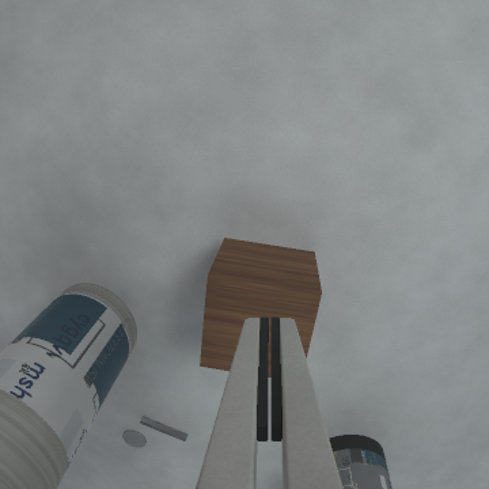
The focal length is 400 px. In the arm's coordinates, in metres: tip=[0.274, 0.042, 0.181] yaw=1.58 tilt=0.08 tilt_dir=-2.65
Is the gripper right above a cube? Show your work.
Cube: at (257, 294)
Going straight down, the gripper lands at: (278, 217)
Offset right in the image ≈ -0.008 m
Offset up in the image ≈ -0.021 m
Image right, in the arm's axes = (cos(yaw), sin(yaw)) = (cos(1.58), sin(1.58)) = (-0.009, 1.000)
Image up, in the arm's axes = (-sin(yaw), cos(yaw)) = (-1.000, -0.009)
Move = offset right × image right + offset up × image up = -0.008 × (-0.009, 1.000) + (-0.021) × (-1.000, -0.009) = (0.021, -0.008) m
Target = tip + move = (0.274, 0.042) + (0.021, -0.008) = (0.295, 0.034) m
Distance to move = √(0.021² + (-0.008)²) = 0.022 m
Lined up (within 0.02 m)? 0.022 ≥ 0.02, so no
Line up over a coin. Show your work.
Coin: at (135, 438)
Going straight down, the gripper lands at: (278, 217)
Offset right in the image ≈ -0.114 m
Offset up in the image ≈ -0.183 m
Image right, in the arm's axes = (cos(yaw), sin(yaw)) = (cos(1.58), sin(1.58)) = (-0.009, 1.000)
Image up, in the arm's axes = (-sin(yaw), cos(yaw)) = (-1.000, -0.009)
Move = offset right × image right + offset up × image up = -0.114 × (-0.009, 1.000) + (-0.183) × (-1.000, -0.009) = (0.184, -0.112) m
Target = tip + move = (0.274, 0.042) + (0.184, -0.112) = (0.458, -0.070) m
Distance to move = √(0.184² + (-0.112)²) = 0.215 m
Lined up already (within 0.02 m)? 0.215 ≥ 0.02, so no
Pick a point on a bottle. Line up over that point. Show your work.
Bottle: at (37, 395)
Going straight down, the gripper lands at: (278, 217)
Offset right in the image ≈ -0.102 m
Offset up in the image ≈ -0.052 m
Image right, in the arm's axes = (cos(yaw), sin(yaw)) = (cos(1.58), sin(1.58)) = (-0.009, 1.000)
Image up, in the arm's axes = (-sin(yaw), cos(yaw)) = (-1.000, -0.009)
Move = offset right × image right + offset up × image up = -0.102 × (-0.009, 1.000) + (-0.052) × (-1.000, -0.009) = (0.053, -0.102) m
Target = tip + move = (0.274, 0.042) + (0.053, -0.102) = (0.327, -0.060) m
Distance to move = √(0.053² + (-0.102)²) = 0.115 m
Lined up already (within 0.02 m)? 0.115 ≥ 0.02, so no
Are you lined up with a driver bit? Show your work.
Driver bit: at (163, 428)
Going straight down, the gripper lands at: (278, 217)
Offset right in the image ≈ -0.086 m
Offset up in the image ≈ -0.164 m
Image right, in the arm's axes = (cos(yaw), sin(yaw)) = (cos(1.58), sin(1.58)) = (-0.009, 1.000)
Image up, in the arm's axes = (-sin(yaw), cos(yaw)) = (-1.000, -0.009)
Move = offset right × image right + offset up × image up = -0.086 × (-0.009, 1.000) + (-0.164) × (-1.000, -0.009) = (0.165, -0.085) m
Target = tip + move = (0.274, 0.042) + (0.165, -0.085) = (0.439, -0.043) m
Distance to move = √(0.165² + (-0.085)²) = 0.186 m
Lined up (within 0.02 m)? 0.186 ≥ 0.02, so no
